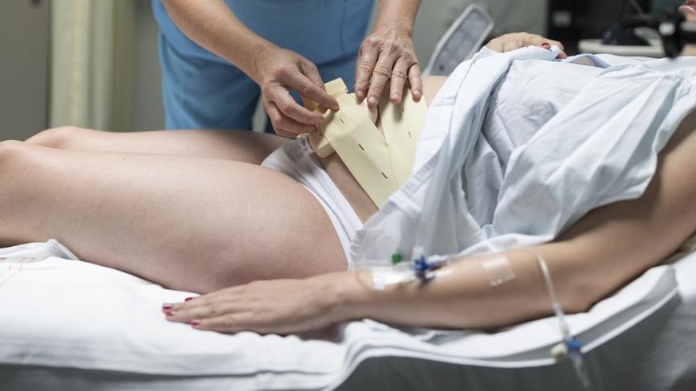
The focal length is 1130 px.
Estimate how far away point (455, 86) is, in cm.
231.3
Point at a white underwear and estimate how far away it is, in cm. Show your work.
Position in the image: (316, 186)
Endpoints: (285, 145), (353, 236)
Apparent span = sqrt((353 - 285)^2 + (236 - 145)^2) = 114 px
Physical span ≈ 24.0 cm
Depth = focal length * physical span / apparent span = 1130 * 24.0 / 114 = 237.9 cm
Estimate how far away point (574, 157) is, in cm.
205.6
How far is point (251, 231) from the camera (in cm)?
218.7
